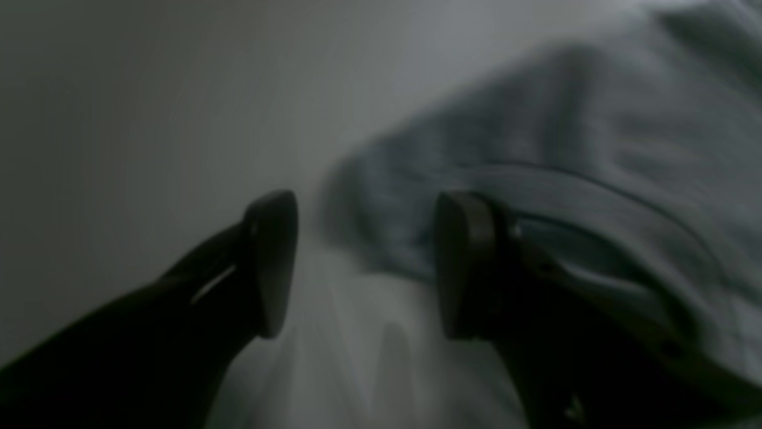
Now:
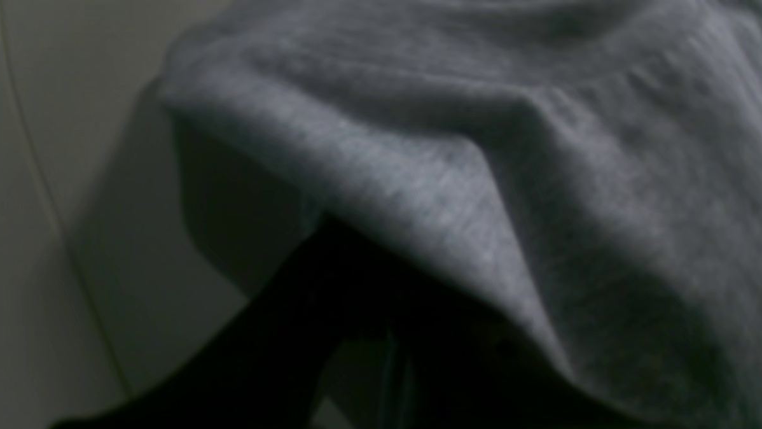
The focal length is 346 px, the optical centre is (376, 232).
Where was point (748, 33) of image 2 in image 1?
out of view
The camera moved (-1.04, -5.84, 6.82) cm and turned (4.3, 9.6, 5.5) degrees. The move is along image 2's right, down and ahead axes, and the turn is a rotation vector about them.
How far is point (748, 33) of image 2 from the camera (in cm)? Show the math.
Match in image 1: out of view, so can't triangulate
Depth ~ 13.0 cm
